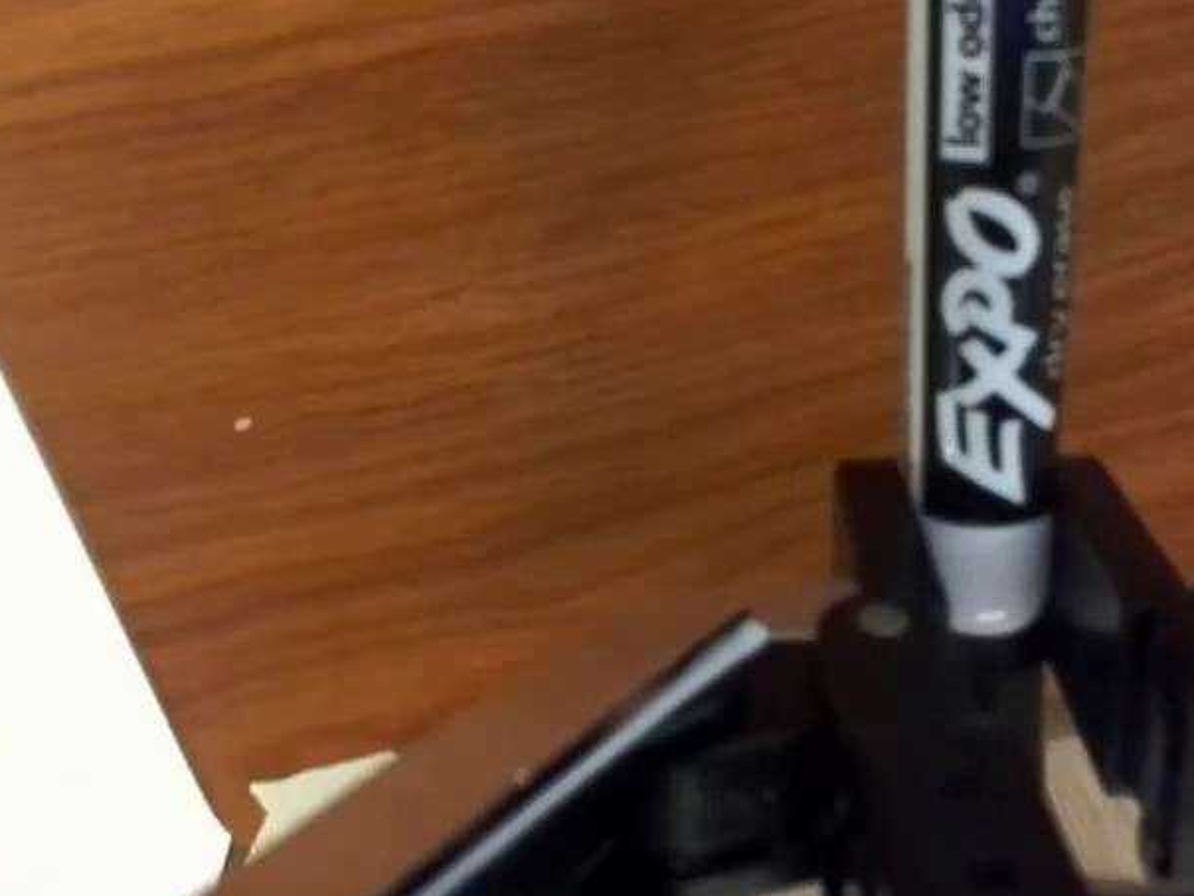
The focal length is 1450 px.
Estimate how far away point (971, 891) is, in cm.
8.7
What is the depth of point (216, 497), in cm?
24.3
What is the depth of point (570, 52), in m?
0.211
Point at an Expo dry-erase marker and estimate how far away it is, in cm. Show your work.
Pixel: (1001, 177)
Edges: (908, 178), (1076, 178)
Apparent span = 1076 − 908 = 168 px
True span ≈ 1.6 cm
Depth = focal length × true span / apparent span = 1450 × 1.6 / 168 = 13.8 cm
